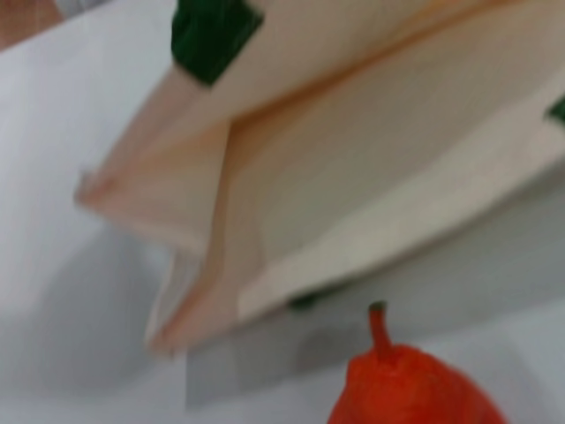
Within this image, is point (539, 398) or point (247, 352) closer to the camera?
point (539, 398)

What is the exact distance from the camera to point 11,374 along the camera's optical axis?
1.149 ft

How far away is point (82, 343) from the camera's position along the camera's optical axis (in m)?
0.349

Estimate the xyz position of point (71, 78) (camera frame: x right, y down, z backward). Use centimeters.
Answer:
(-23.2, -14.5, -57.9)

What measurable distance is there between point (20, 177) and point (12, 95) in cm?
15.8

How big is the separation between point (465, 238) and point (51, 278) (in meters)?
0.291

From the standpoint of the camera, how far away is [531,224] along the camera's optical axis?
28.7 centimetres

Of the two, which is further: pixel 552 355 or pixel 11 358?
pixel 11 358

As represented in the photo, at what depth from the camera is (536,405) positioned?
0.235 metres

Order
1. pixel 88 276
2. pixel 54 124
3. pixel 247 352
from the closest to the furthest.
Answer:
1. pixel 247 352
2. pixel 88 276
3. pixel 54 124

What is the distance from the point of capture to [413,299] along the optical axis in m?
0.284

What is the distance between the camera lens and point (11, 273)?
1.350ft

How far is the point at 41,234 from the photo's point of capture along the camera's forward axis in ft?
1.406

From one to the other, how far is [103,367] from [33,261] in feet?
0.420

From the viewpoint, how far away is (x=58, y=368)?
0.342 m

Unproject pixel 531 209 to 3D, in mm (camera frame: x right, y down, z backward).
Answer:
(132, -2, -293)

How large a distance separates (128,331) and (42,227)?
0.146 m

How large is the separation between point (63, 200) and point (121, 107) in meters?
0.115

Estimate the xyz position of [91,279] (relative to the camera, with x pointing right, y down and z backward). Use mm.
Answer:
(-140, 47, -382)

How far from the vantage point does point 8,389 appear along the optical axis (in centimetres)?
34.3

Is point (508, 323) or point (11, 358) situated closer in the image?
point (508, 323)

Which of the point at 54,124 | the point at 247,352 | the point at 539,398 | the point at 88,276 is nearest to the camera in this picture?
the point at 539,398

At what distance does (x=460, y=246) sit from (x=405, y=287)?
3.8cm
